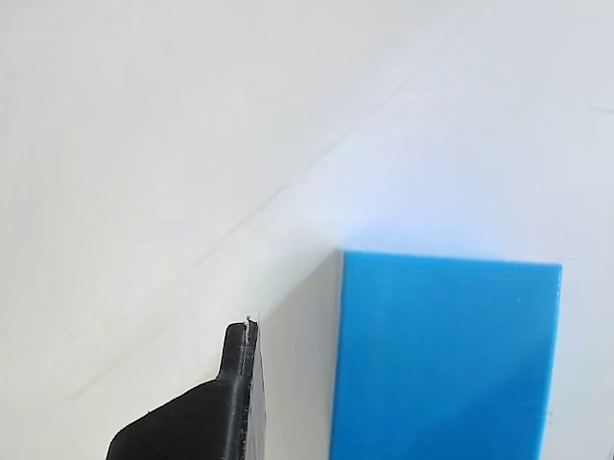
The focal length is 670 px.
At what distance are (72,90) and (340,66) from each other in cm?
8.8

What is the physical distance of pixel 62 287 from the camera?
19.8 cm

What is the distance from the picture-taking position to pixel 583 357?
0.205 meters

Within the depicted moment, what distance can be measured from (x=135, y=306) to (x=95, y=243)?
24mm

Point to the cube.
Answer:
(445,355)

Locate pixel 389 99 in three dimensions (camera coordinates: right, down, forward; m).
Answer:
(0.020, -0.041, 0.201)

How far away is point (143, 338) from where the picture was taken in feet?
0.651

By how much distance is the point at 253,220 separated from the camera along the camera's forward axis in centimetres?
19.9

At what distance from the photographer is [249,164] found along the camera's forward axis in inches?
7.83

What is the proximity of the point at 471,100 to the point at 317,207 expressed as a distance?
6.0 centimetres

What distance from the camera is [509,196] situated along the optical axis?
0.662 feet

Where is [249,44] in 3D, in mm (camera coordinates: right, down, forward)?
(-23, -59, 199)

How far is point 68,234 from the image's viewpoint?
0.649ft

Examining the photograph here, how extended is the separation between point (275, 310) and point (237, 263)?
1.8 cm

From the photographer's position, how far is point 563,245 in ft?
0.659
